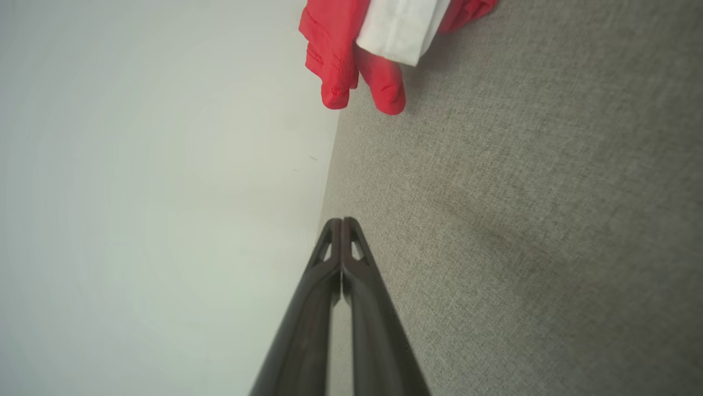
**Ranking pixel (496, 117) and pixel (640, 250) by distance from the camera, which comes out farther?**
Pixel (496, 117).

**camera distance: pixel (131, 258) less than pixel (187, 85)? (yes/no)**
No.

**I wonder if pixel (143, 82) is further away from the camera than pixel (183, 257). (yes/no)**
No.

